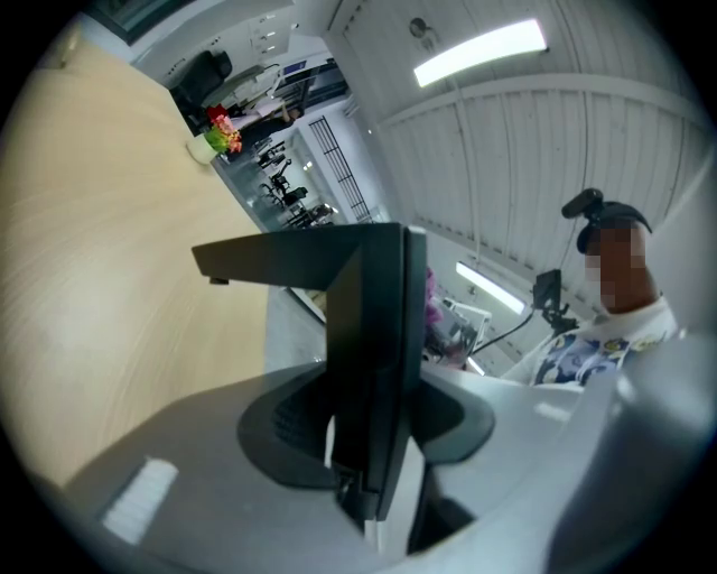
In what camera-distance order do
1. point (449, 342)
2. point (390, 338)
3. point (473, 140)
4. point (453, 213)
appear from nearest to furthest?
1. point (390, 338)
2. point (449, 342)
3. point (473, 140)
4. point (453, 213)

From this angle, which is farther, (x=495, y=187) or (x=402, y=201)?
(x=402, y=201)

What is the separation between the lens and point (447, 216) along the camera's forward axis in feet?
7.795

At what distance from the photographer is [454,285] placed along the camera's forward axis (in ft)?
10.837

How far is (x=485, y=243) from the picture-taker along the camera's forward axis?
195.9 centimetres

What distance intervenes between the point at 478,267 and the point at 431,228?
104.9cm

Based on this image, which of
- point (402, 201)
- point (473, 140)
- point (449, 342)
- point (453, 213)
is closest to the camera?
point (449, 342)

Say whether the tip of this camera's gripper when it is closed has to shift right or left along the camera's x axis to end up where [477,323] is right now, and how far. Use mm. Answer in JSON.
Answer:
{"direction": "right", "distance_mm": 180}

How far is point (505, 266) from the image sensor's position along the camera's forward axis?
5.466 ft

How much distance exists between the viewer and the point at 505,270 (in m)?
1.671

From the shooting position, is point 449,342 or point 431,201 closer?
point 449,342

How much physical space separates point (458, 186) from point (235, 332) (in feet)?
8.264

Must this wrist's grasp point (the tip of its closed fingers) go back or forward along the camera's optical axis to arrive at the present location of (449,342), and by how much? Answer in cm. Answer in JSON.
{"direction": "forward", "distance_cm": 10.4}

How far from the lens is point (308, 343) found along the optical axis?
217.0 centimetres

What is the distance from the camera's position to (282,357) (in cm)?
146.8

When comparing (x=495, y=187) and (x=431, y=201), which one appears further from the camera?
(x=431, y=201)

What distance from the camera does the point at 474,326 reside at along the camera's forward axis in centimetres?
23.8

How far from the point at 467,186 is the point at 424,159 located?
0.777 meters

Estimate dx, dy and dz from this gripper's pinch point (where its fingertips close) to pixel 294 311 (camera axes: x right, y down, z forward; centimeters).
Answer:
(-100.4, 38.9, 227.9)

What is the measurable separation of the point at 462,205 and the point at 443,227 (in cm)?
64.2

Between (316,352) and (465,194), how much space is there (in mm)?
2886

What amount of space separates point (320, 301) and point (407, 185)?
2563 mm

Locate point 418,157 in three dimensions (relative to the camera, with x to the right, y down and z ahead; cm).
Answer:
(83.6, -181.6, 208.5)

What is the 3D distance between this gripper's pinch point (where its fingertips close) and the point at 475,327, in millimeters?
216

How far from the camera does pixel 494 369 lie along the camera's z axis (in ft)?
10.207

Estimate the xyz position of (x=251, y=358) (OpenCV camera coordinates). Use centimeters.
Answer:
(-21.1, 14.8, 27.6)

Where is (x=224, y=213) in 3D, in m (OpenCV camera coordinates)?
(-0.482, -0.239, 0.477)
